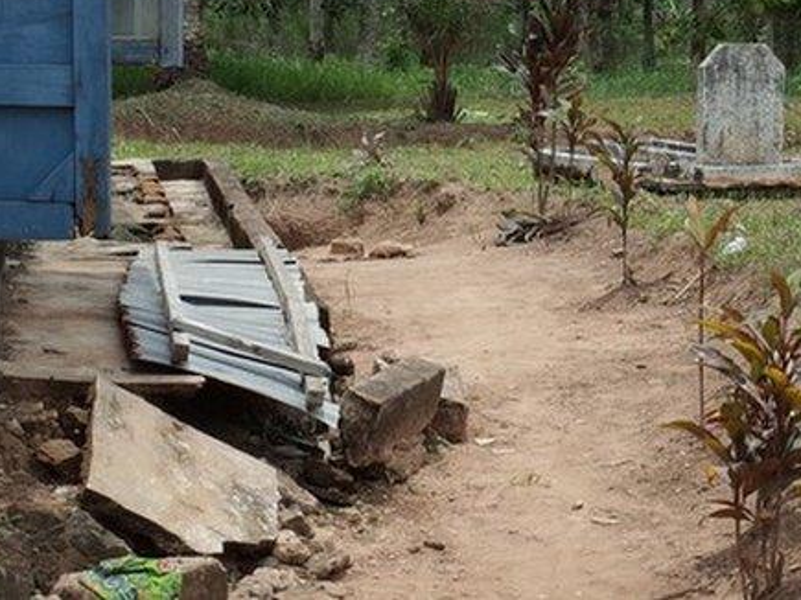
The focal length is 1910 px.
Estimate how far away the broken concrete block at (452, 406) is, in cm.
821.9
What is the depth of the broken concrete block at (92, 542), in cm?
592.6
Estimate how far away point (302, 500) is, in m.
6.92
